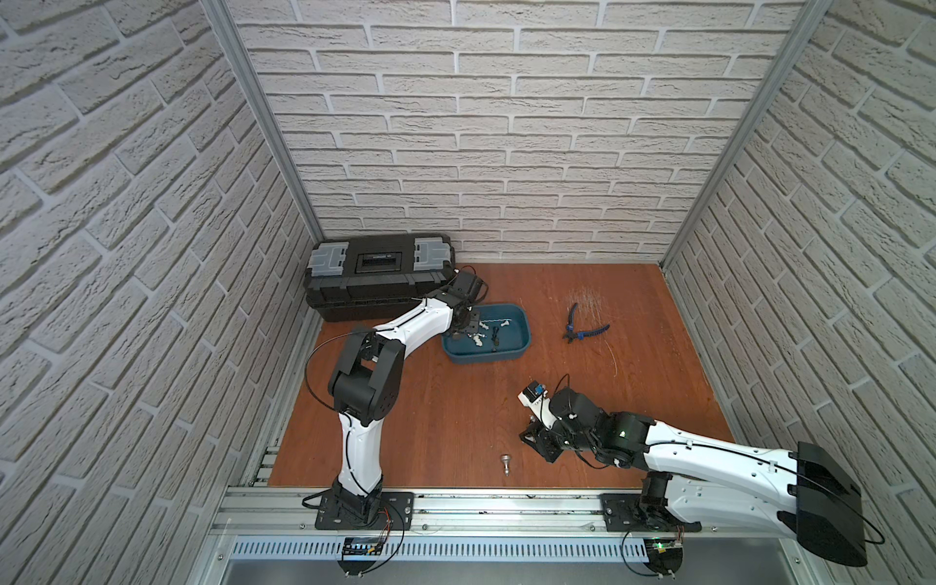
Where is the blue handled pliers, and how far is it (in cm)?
(570, 335), 103.2 cm
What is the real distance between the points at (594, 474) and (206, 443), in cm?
82.8
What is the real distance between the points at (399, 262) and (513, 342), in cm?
39.6
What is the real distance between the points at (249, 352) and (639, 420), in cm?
85.7
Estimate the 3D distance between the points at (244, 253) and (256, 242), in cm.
5.5
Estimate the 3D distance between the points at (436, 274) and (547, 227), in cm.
43.1
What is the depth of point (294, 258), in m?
1.044
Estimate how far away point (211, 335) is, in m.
0.718
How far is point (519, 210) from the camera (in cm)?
111.5
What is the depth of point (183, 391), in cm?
65.5
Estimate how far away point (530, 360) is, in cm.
99.6
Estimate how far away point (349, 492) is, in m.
0.643
